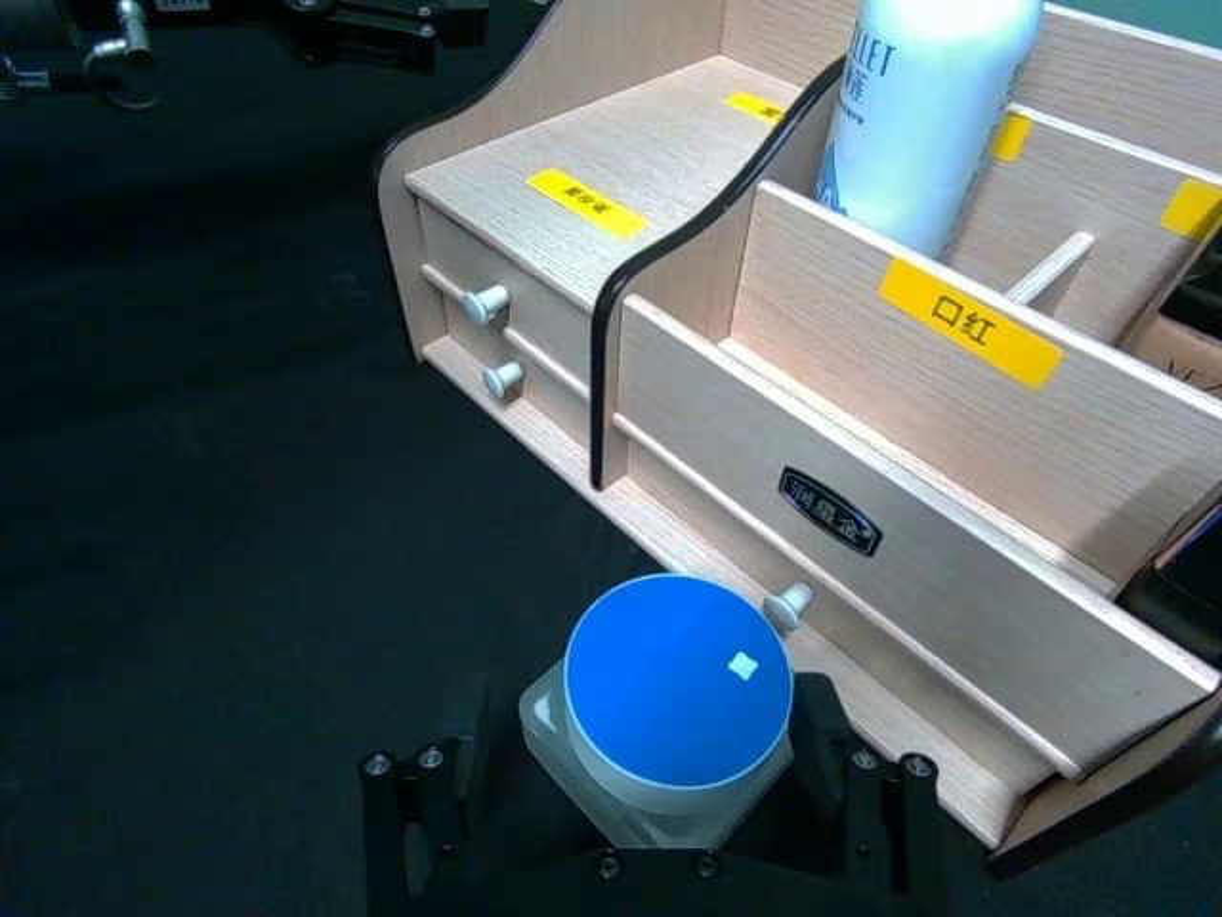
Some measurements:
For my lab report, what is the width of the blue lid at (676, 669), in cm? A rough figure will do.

5 cm

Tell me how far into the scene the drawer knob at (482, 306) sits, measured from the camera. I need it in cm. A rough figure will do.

25 cm

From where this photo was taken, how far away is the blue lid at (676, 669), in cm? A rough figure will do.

18 cm

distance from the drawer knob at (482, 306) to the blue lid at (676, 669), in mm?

140 mm

